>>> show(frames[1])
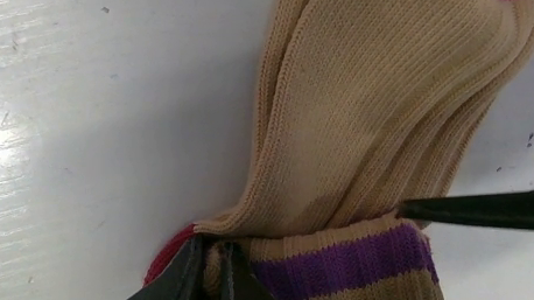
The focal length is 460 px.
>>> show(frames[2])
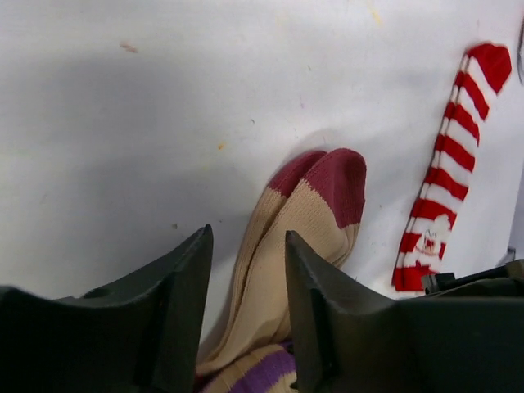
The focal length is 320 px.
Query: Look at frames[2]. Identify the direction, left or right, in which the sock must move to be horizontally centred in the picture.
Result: left
